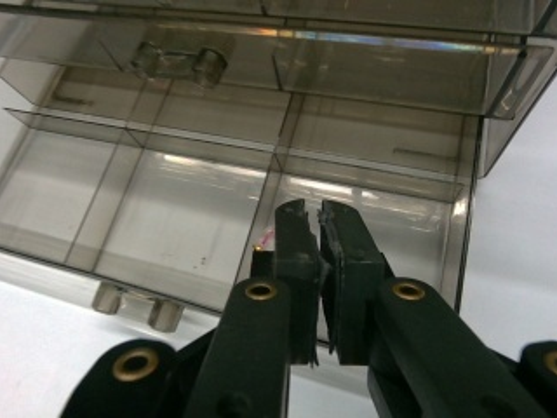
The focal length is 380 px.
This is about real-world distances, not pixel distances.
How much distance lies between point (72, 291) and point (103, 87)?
112mm

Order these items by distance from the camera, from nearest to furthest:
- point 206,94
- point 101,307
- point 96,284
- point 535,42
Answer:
point 535,42 < point 101,307 < point 96,284 < point 206,94

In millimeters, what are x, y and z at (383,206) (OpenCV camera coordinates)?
(44, -1, 157)

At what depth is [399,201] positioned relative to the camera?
15.7cm

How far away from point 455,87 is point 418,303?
7.9 centimetres

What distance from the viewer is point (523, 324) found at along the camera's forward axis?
132 mm

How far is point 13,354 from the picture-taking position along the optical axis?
0.161 metres

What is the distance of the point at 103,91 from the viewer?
0.208 metres

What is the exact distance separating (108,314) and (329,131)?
120 mm

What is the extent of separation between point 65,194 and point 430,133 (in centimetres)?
17.6

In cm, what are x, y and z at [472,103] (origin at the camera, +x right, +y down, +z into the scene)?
(6.2, -3.4, 11.9)

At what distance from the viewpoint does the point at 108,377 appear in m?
0.053

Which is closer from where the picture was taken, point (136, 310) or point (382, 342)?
point (382, 342)

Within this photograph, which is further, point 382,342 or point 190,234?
point 190,234

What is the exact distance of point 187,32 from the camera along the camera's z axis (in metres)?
0.126

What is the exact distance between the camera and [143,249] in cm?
16.9

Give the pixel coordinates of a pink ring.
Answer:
(267, 237)

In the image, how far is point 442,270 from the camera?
143 millimetres
